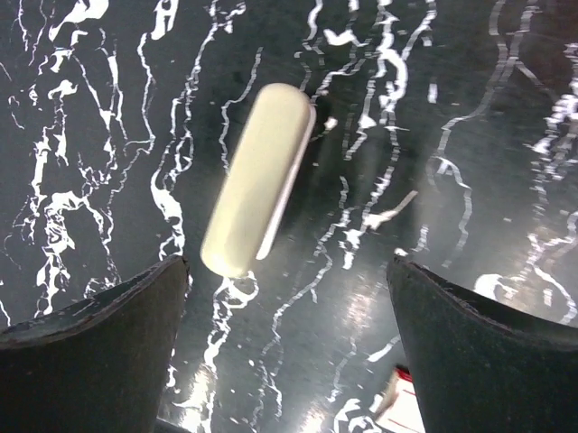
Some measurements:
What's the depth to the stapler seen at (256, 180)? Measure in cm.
17.8 cm
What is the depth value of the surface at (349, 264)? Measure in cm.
22.9 cm
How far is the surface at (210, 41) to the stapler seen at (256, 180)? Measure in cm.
10.1 cm
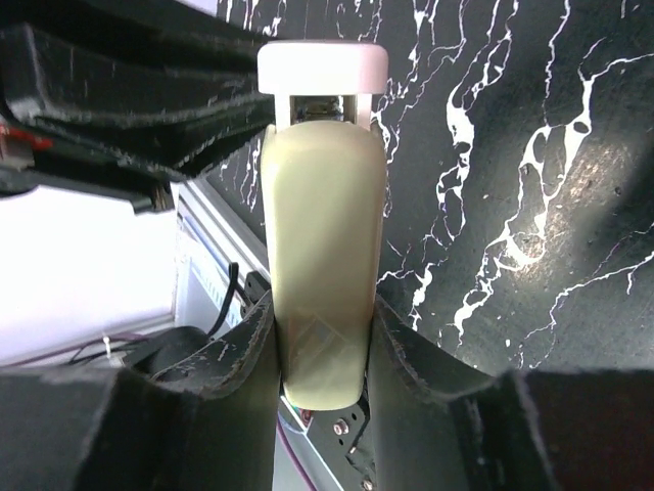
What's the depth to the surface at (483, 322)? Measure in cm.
24.2 cm
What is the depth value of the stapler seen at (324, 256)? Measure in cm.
9.7 cm
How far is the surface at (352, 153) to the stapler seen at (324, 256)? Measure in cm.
2.6 cm
